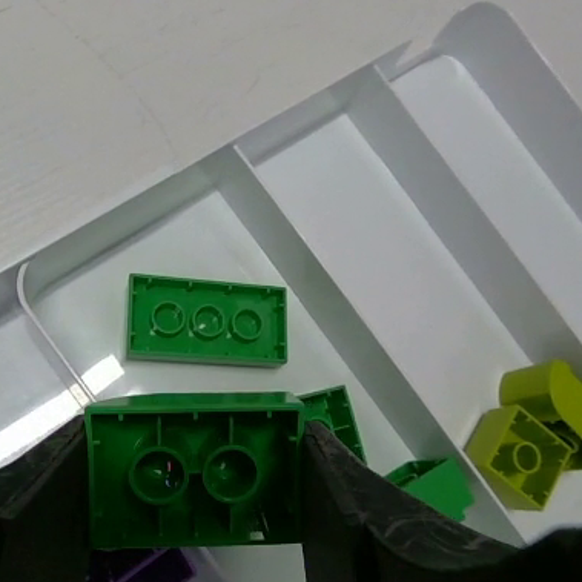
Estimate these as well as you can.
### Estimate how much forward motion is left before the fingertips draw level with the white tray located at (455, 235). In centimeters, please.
It's 14.3 centimetres.

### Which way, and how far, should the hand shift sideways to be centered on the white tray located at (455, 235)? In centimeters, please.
I'd say 11.4 centimetres right.

